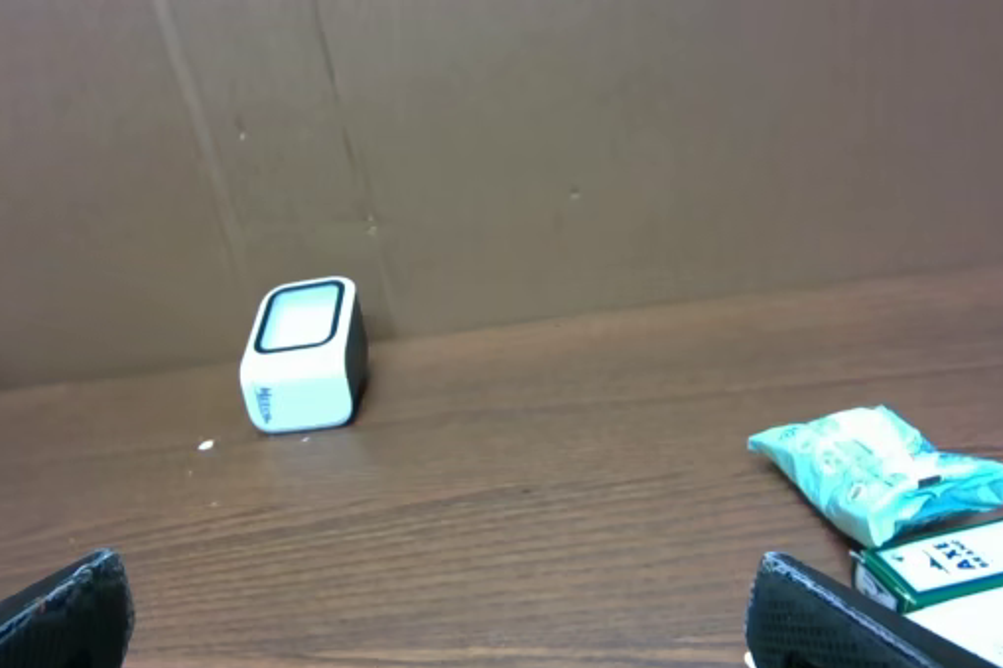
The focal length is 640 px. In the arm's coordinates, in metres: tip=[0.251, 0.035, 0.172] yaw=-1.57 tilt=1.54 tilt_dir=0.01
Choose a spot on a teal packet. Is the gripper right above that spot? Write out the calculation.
Teal packet: at (871, 473)
Spot straight below the gripper: below the image
Offset right in the image ≈ 0.177 m
Offset up in the image ≈ 0.173 m
Image right, in the arm's axes = (cos(yaw), sin(yaw)) = (cos(-1.57), sin(-1.57)) = (0.001, -1.000)
Image up, in the arm's axes = (-sin(yaw), cos(yaw)) = (1.000, 0.001)
Move = offset right × image right + offset up × image up = 0.177 × (0.001, -1.000) + 0.173 × (1.000, 0.001) = (0.173, -0.177) m
Target = tip + move = (0.251, 0.035) + (0.173, -0.177) = (0.424, -0.142) m
Length of the move = √(0.173² + (-0.177)²) = 0.248 m
Lined up (within 0.02 m)? 0.248 ≥ 0.02, so no
